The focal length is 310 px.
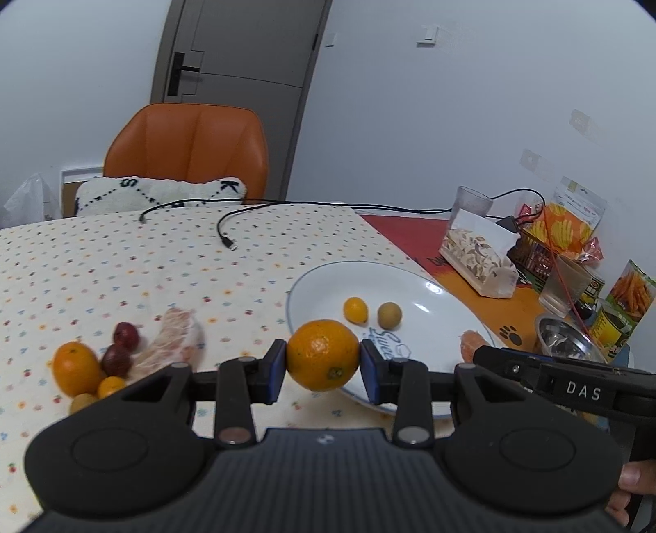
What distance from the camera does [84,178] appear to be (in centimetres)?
112.6

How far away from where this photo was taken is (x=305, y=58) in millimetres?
1452

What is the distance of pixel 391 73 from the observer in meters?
1.053

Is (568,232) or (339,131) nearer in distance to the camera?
(568,232)

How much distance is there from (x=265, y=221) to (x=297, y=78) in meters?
1.465

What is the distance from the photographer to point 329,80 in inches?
55.26

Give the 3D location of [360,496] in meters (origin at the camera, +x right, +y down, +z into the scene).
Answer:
(0.006, 0.039, 0.043)

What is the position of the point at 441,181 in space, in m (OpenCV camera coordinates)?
(0.399, -0.318, 0.961)

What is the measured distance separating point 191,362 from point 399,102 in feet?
3.926

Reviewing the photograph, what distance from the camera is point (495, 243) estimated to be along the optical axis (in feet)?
1.468

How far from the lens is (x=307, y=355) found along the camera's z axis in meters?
0.137

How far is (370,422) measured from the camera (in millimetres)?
214

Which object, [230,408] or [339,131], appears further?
[339,131]

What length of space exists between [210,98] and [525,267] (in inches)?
62.46

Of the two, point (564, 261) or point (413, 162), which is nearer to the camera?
point (564, 261)

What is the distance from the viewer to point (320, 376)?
0.136m

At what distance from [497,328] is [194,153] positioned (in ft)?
2.760

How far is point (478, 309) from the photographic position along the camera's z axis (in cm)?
40.3

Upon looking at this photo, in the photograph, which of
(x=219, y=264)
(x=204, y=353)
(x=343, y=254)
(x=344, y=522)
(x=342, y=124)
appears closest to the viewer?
(x=344, y=522)

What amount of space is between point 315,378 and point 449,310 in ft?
0.773

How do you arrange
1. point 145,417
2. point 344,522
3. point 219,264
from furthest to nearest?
point 219,264, point 145,417, point 344,522

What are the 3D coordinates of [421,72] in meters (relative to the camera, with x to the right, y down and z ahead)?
(0.364, -0.763, 0.928)

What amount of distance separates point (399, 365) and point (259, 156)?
74.9 centimetres
